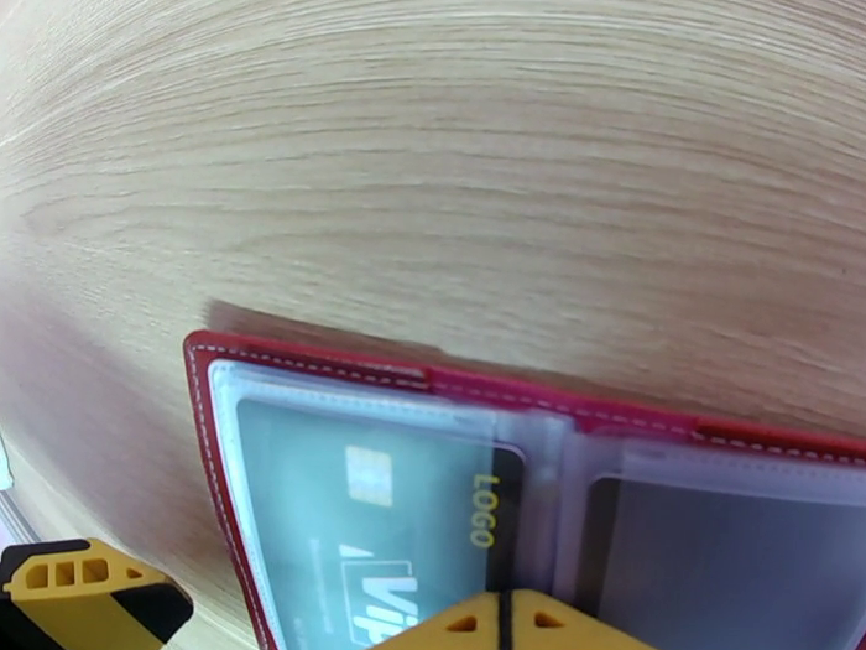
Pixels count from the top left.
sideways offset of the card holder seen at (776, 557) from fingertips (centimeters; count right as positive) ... +4.1
